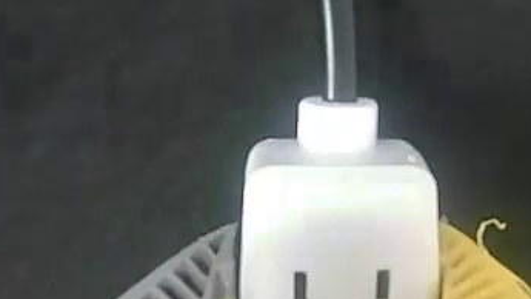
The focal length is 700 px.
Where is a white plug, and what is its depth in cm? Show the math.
Pixel: (340, 204)
Edge pixels: (240, 281), (437, 281)
Size in pixels = 437 - 240 = 197 px
True size: about 3.1 cm
Distance = focal length * true size / size in pixels = 700 * 3.1 / 197 = 11.0 cm
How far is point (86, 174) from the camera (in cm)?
13.3
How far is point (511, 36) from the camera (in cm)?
12.2
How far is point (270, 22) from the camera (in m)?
0.12
